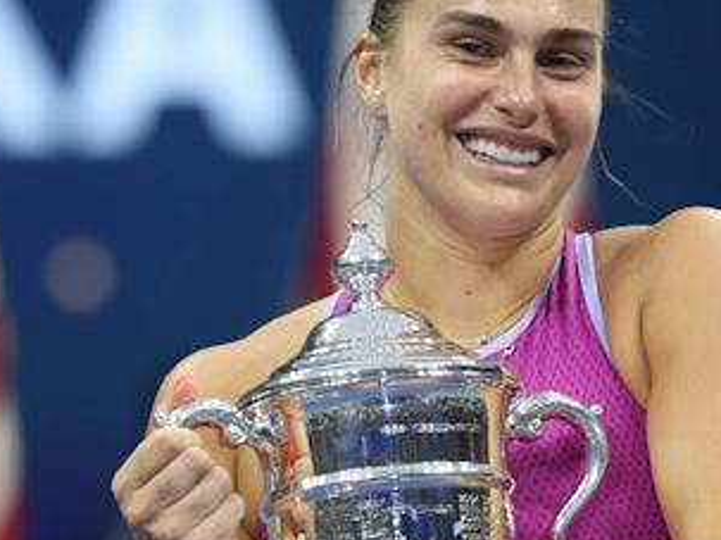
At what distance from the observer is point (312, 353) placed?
12.4 feet

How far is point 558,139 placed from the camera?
3.95 metres

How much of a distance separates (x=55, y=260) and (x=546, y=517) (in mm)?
17897

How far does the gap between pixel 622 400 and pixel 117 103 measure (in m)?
17.4

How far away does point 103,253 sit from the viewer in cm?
2180

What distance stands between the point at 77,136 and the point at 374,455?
17581mm

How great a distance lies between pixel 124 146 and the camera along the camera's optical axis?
70.1ft

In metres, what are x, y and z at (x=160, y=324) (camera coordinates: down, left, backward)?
(0.23, 0.85, -21.97)

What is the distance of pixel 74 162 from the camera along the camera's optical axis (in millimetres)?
21352

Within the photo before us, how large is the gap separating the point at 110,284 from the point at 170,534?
1832 centimetres

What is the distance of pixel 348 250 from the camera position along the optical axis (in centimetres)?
391

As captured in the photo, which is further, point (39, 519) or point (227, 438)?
point (39, 519)

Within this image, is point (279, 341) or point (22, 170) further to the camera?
point (22, 170)

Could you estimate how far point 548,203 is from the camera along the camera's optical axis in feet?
13.1

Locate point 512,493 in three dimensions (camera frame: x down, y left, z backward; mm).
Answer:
(170, -116, -3947)

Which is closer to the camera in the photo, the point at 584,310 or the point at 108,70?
the point at 584,310

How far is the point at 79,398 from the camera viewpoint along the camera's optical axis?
2210 cm

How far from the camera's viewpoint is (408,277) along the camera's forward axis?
4.22 m

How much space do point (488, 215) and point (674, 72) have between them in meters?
17.0

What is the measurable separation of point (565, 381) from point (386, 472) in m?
0.25

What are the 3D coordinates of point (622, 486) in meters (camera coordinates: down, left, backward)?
(0.16, -0.20, -3.86)
